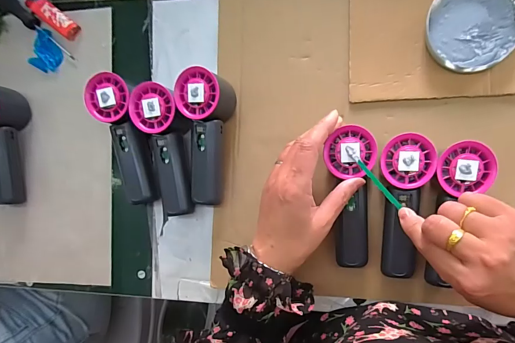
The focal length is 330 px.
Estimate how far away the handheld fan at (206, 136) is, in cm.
40.5
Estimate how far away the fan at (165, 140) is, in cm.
41.1
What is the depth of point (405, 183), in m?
0.35
